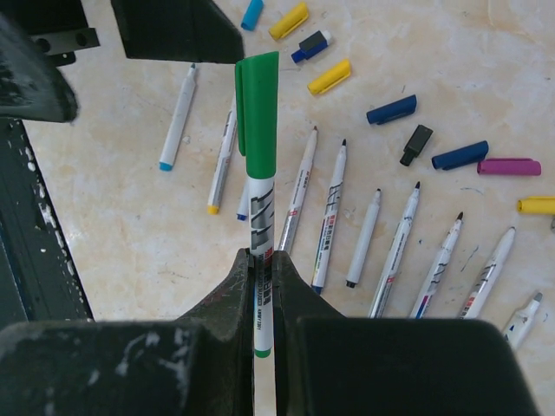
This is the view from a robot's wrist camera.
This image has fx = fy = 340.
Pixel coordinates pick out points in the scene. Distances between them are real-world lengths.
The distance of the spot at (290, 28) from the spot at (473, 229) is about 24 centimeters.
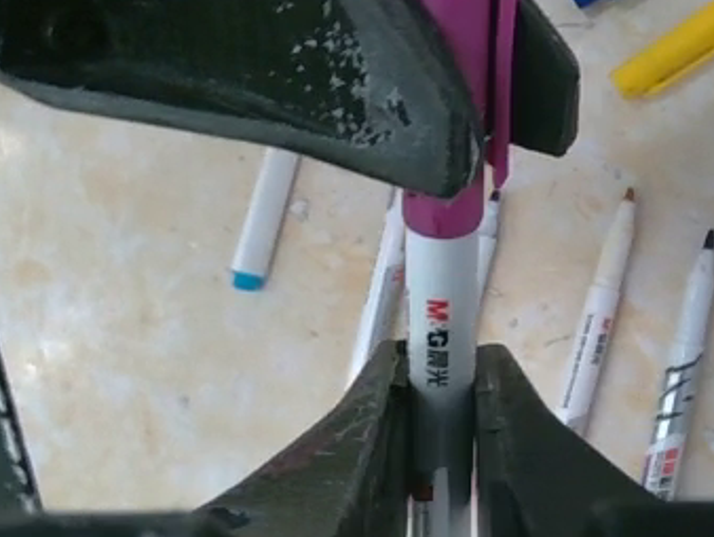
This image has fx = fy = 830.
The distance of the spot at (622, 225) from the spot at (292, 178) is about 13 centimeters.
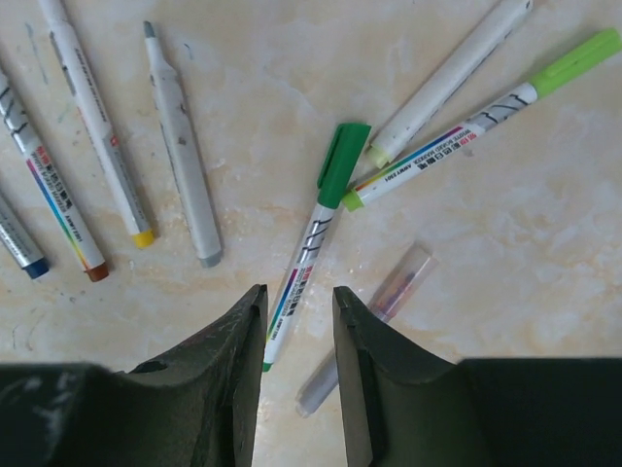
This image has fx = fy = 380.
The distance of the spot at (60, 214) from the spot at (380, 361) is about 17 centimeters.
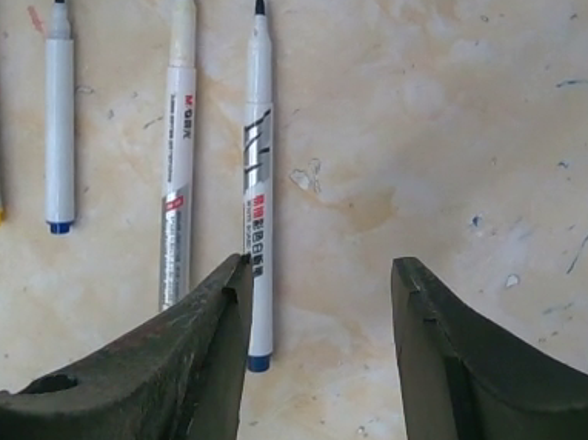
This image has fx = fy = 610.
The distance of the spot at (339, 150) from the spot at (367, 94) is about 2 centimeters.
